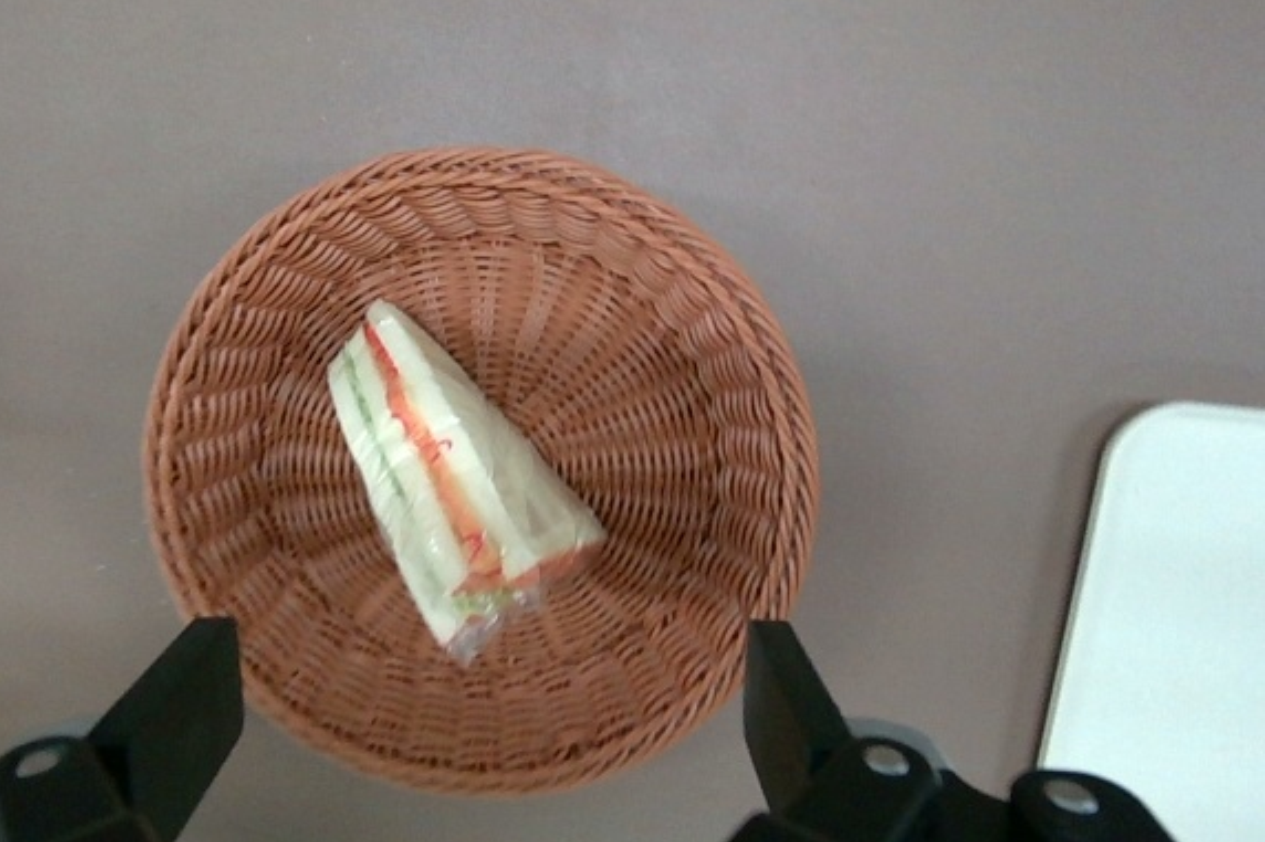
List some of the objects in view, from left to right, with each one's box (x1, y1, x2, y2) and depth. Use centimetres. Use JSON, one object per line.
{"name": "brown wicker basket", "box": [144, 148, 818, 796], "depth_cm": 40.2}
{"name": "wrapped sandwich", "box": [327, 301, 604, 663], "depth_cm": 31.0}

